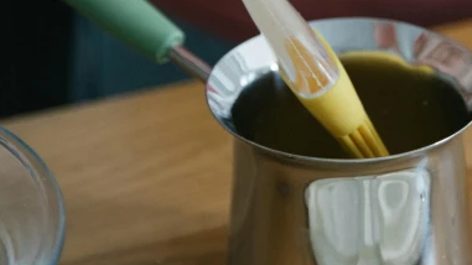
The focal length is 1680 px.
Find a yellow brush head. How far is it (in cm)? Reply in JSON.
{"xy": [335, 104], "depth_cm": 52.3}
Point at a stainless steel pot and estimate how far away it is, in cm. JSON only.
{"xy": [332, 213], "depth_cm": 50.9}
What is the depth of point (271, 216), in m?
0.522
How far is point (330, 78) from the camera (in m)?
0.524
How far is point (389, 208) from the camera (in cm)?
51.0
